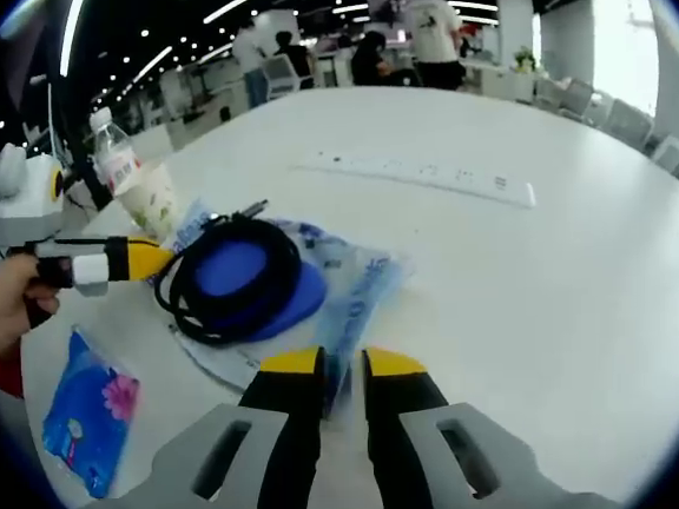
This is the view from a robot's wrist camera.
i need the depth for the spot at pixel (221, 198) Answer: 27.7 centimeters
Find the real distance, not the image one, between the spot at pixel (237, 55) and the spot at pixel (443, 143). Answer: 353.0 centimeters
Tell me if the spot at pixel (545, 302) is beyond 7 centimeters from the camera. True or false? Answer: true
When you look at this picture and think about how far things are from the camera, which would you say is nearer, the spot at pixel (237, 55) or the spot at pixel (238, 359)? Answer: the spot at pixel (238, 359)
